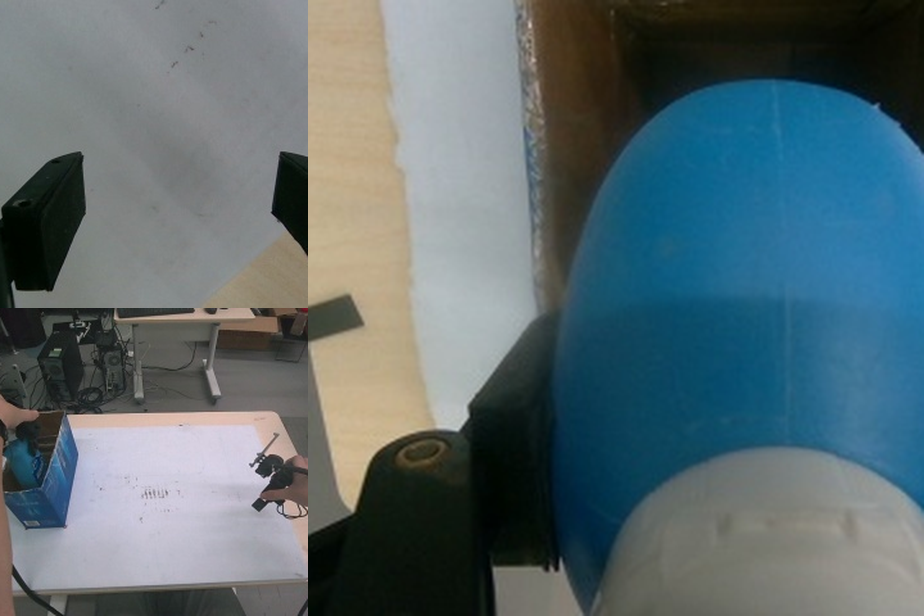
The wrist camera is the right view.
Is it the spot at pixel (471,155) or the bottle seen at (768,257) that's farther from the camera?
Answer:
The spot at pixel (471,155) is more distant.
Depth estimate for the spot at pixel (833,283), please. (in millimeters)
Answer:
Around 68 mm.
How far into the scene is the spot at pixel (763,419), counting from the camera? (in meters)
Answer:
Maybe 0.064 m.
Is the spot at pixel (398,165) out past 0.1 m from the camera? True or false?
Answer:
True.
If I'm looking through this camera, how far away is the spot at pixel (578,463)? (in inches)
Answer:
Approximately 2.9 in.
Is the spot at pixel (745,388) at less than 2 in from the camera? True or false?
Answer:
False.
